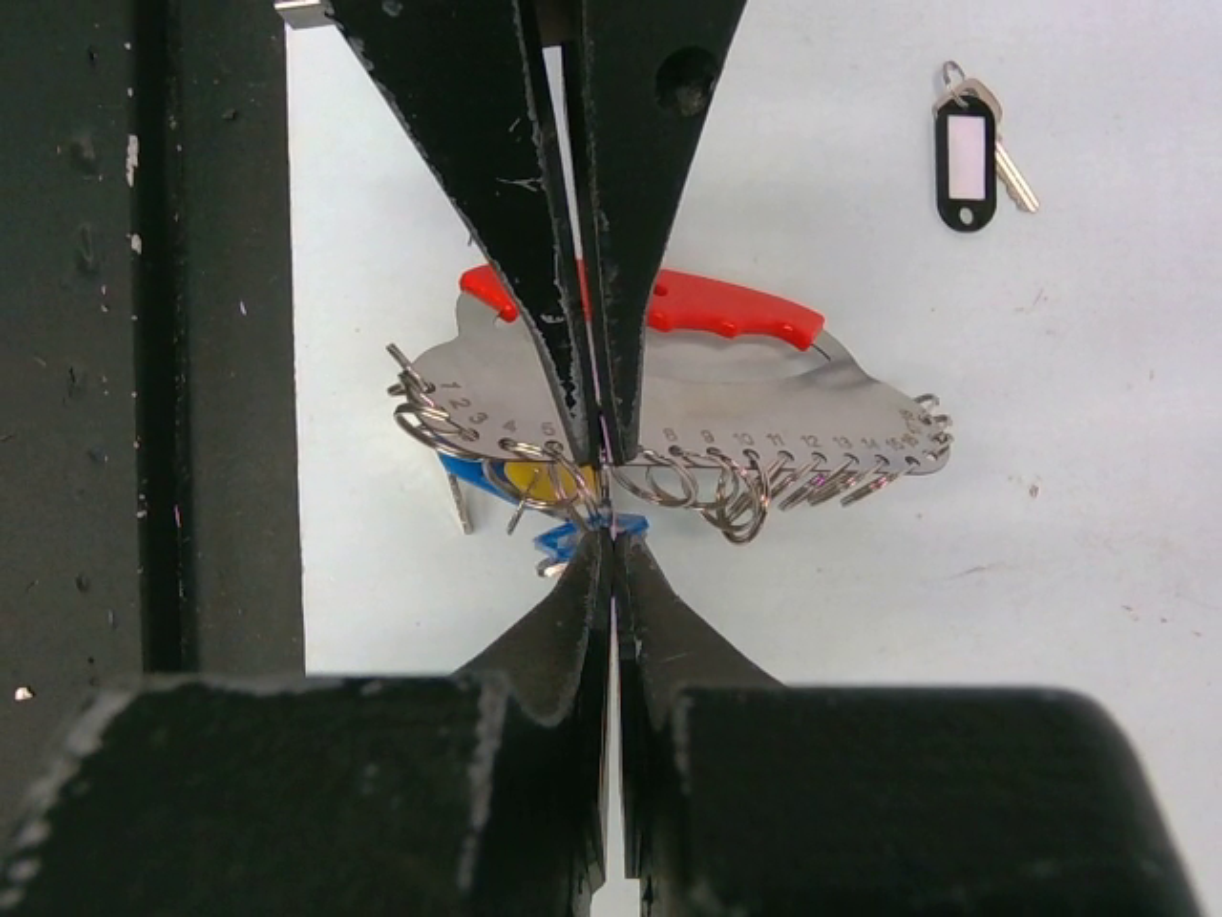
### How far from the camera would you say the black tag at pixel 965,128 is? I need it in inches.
10.4in

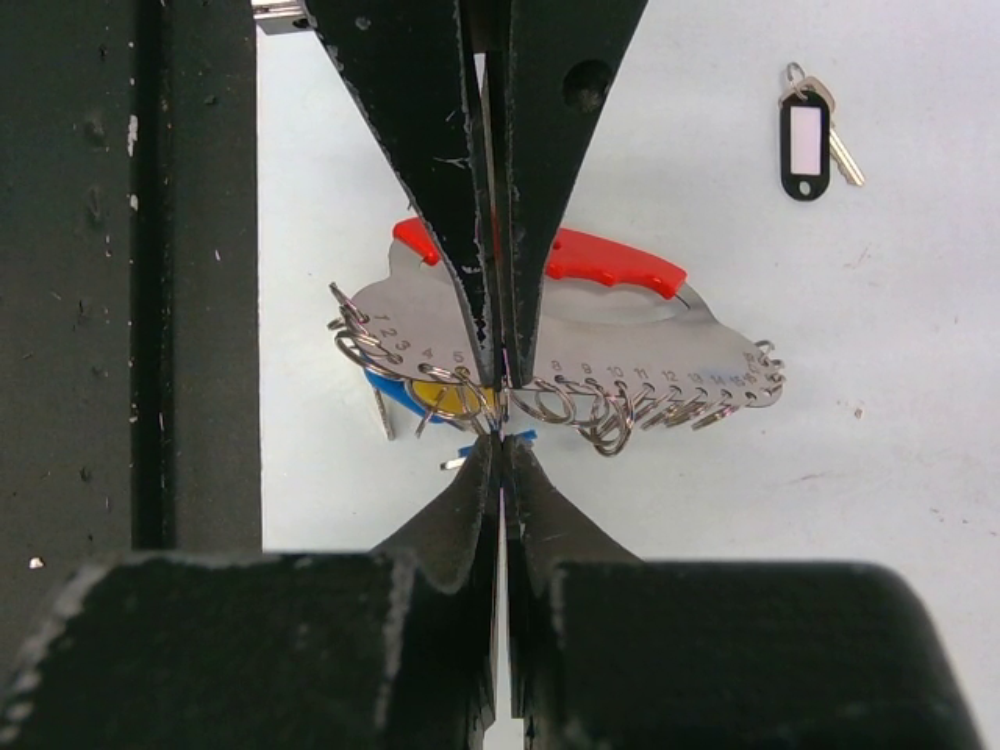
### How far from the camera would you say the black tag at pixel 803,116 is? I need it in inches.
10.4in

